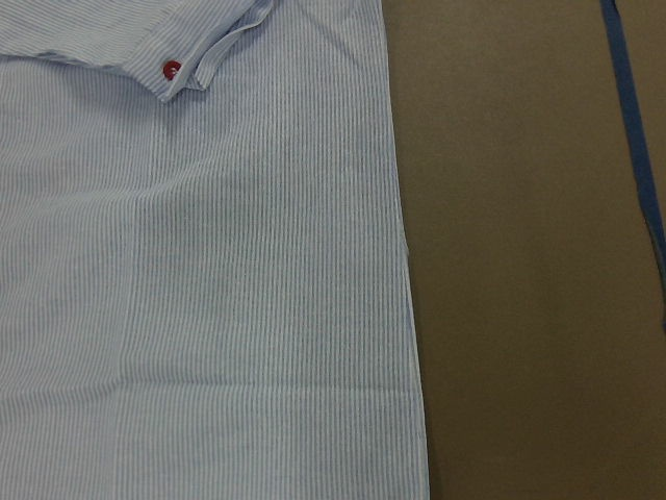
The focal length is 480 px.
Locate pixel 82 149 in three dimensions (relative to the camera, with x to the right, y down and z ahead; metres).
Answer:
(-0.156, -0.061, 0.297)

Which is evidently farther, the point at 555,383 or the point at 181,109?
the point at 181,109

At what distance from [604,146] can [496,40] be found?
0.089 meters

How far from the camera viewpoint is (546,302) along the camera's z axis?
251 mm

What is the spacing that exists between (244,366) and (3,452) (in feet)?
0.449

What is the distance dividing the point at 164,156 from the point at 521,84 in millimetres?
217

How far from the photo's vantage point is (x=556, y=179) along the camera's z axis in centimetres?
26.7

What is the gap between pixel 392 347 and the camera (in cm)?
25.2

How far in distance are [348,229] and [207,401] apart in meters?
0.119

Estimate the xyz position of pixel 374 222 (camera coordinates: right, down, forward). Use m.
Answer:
(0.022, -0.015, 0.269)

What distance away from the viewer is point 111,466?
24.9 centimetres

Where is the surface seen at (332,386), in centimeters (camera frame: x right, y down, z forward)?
(-0.1, 7.2, 25.0)

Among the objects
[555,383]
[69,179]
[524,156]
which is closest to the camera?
[555,383]

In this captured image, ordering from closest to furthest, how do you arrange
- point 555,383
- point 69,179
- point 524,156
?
point 555,383 → point 524,156 → point 69,179

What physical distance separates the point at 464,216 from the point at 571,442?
0.410 ft

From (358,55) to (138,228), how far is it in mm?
167

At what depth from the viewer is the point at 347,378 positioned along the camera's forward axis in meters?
0.250

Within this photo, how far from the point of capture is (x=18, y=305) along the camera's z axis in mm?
276

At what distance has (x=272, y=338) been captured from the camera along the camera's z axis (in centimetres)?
25.9

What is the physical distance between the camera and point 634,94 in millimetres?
274

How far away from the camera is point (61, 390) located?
0.856 ft

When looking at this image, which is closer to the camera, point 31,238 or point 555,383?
point 555,383
